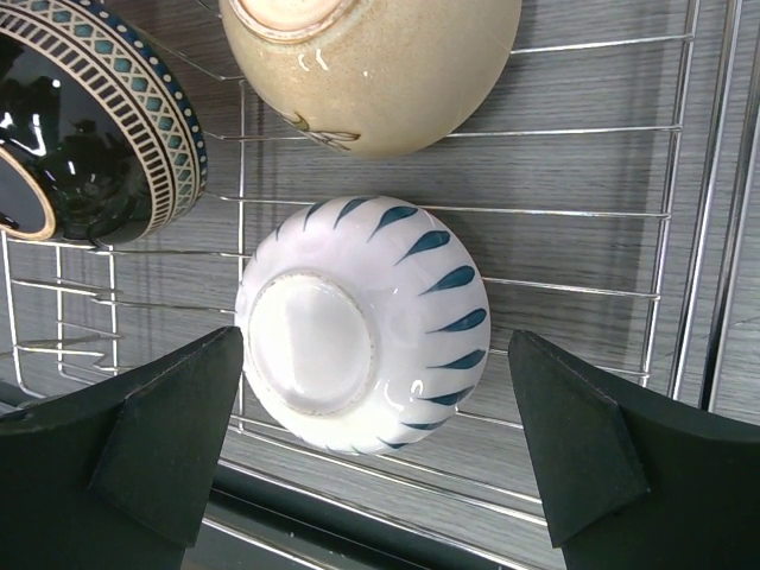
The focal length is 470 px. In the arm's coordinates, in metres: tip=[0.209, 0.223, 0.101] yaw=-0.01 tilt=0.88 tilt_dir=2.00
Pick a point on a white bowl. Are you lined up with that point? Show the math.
White bowl: at (362, 317)
Where the gripper would land, going straight down: (389, 333)
Gap right in the picture ≈ -0.008 m
Gap up in the picture ≈ 0.006 m
Picture right, in the arm's axes = (cos(yaw), sin(yaw)) = (cos(-0.01), sin(-0.01)) = (1.000, -0.010)
Picture up, in the arm's axes = (-sin(yaw), cos(yaw)) = (0.010, 1.000)
Move = gap right * picture right + gap up * picture up = -0.008 * (1.000, -0.010) + 0.006 * (0.010, 1.000) = (-0.008, 0.006) m
New position = tip + move = (0.209, 0.223) + (-0.008, 0.006) = (0.201, 0.229) m
Length of the move = sqrt((-0.008)^2 + 0.006^2) = 0.010 m
Lined up (within 0.02 m)? 0.010 < 0.02, so yes
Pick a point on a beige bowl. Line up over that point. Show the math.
Beige bowl: at (375, 77)
Where the gripper would land, going straight down: (389, 333)
Gap right in the picture ≈ -0.006 m
Gap up in the picture ≈ 0.086 m
Picture right, in the arm's axes = (cos(yaw), sin(yaw)) = (cos(-0.01), sin(-0.01)) = (1.000, -0.010)
Picture up, in the arm's axes = (-sin(yaw), cos(yaw)) = (0.010, 1.000)
Move = gap right * picture right + gap up * picture up = -0.006 * (1.000, -0.010) + 0.086 * (0.010, 1.000) = (-0.005, 0.086) m
New position = tip + move = (0.209, 0.223) + (-0.005, 0.086) = (0.204, 0.309) m
Length of the move = sqrt((-0.005)^2 + 0.086^2) = 0.086 m
Lined up before the move (within 0.02 m)? 0.086 >= 0.02, so no
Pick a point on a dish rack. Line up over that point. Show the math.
Dish rack: at (558, 244)
Where the gripper would land, going straight down: (389, 333)
Gap right in the picture ≈ 0.045 m
Gap up in the picture ≈ 0.030 m
Picture right, in the arm's axes = (cos(yaw), sin(yaw)) = (cos(-0.01), sin(-0.01)) = (1.000, -0.010)
Picture up, in the arm's axes = (-sin(yaw), cos(yaw)) = (0.010, 1.000)
Move = gap right * picture right + gap up * picture up = 0.045 * (1.000, -0.010) + 0.030 * (0.010, 1.000) = (0.045, 0.030) m
New position = tip + move = (0.209, 0.223) + (0.045, 0.030) = (0.254, 0.253) m
Length of the move = sqrt(0.045^2 + 0.030^2) = 0.054 m
Lined up before the move (within 0.02 m)? 0.054 >= 0.02, so no
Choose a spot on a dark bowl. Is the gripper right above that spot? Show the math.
Dark bowl: at (103, 147)
Where the gripper would land, going straight down: (389, 333)
Gap right in the picture ≈ -0.107 m
Gap up in the picture ≈ 0.067 m
Picture right, in the arm's axes = (cos(yaw), sin(yaw)) = (cos(-0.01), sin(-0.01)) = (1.000, -0.010)
Picture up, in the arm's axes = (-sin(yaw), cos(yaw)) = (0.010, 1.000)
Move = gap right * picture right + gap up * picture up = -0.107 * (1.000, -0.010) + 0.067 * (0.010, 1.000) = (-0.106, 0.068) m
New position = tip + move = (0.209, 0.223) + (-0.106, 0.068) = (0.103, 0.291) m
Length of the move = sqrt((-0.106)^2 + 0.068^2) = 0.126 m
Lined up (within 0.02 m)? 0.126 >= 0.02, so no
